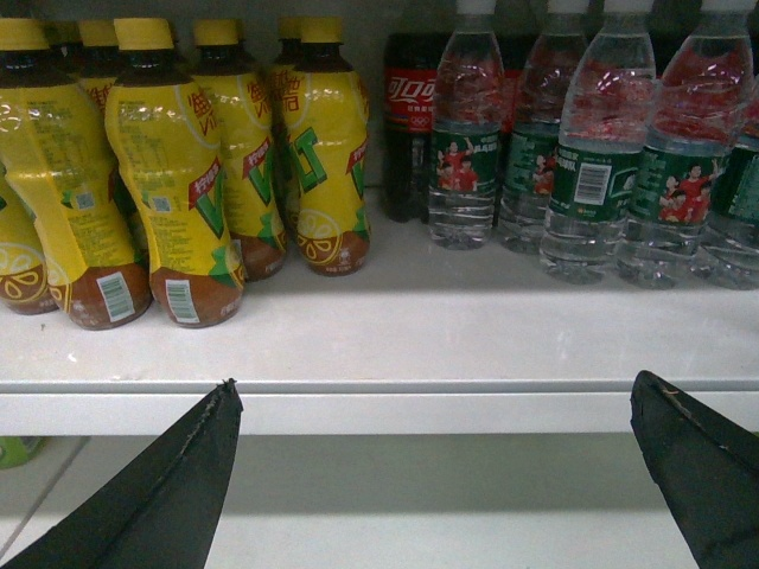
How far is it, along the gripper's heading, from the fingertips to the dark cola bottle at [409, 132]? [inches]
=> Close to 16.2 inches.
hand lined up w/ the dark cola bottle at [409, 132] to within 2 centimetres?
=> nope
